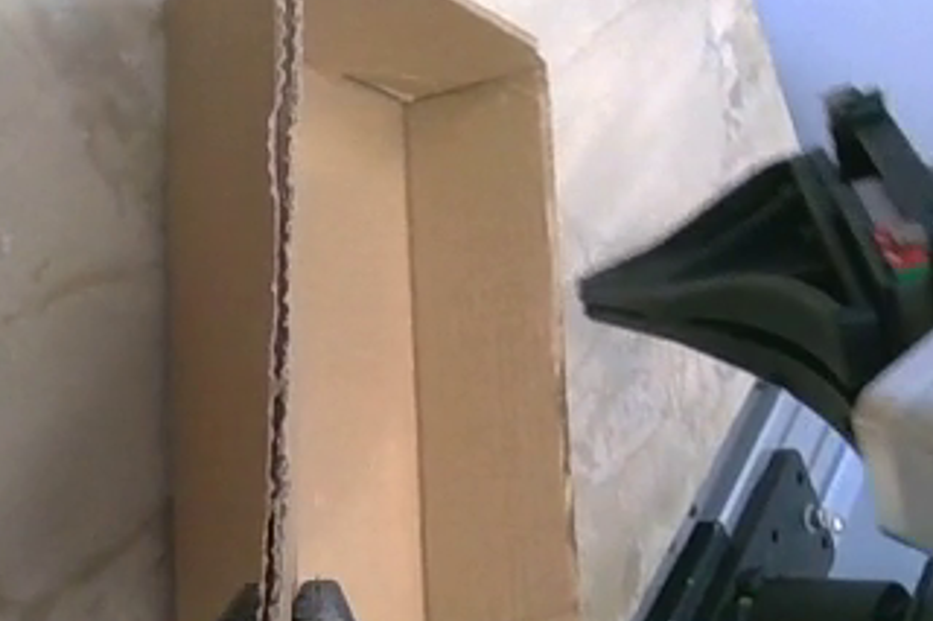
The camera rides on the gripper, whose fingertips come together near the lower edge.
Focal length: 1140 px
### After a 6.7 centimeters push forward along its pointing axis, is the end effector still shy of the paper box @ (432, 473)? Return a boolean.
True

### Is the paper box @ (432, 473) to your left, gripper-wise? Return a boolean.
False

